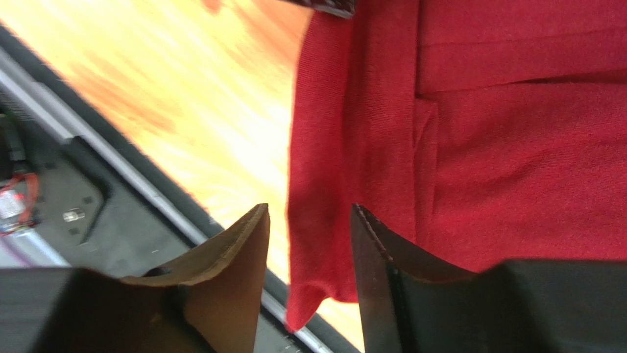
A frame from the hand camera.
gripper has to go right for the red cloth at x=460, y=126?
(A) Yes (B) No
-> (A)
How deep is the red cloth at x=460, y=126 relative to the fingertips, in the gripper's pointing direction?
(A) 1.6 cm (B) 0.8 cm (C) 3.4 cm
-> (C)
